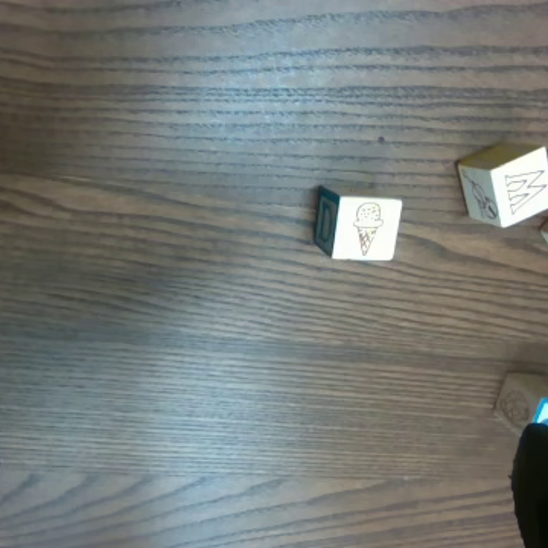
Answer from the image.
Give the horizontal offset in the image from the fingertips to the ice-cream drawing seen at column 364, row 229.

5.3cm right

